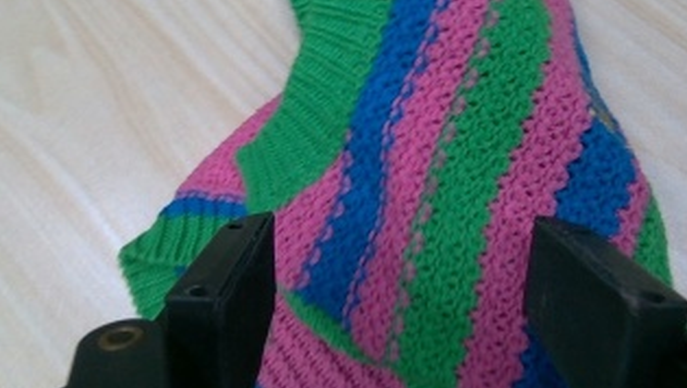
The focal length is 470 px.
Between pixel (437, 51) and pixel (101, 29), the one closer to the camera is pixel (437, 51).
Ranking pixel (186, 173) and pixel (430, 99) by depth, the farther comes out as pixel (186, 173).
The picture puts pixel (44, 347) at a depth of 0.161 meters.
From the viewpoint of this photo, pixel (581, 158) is 0.102 meters away.
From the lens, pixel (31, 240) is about 0.169 meters away.
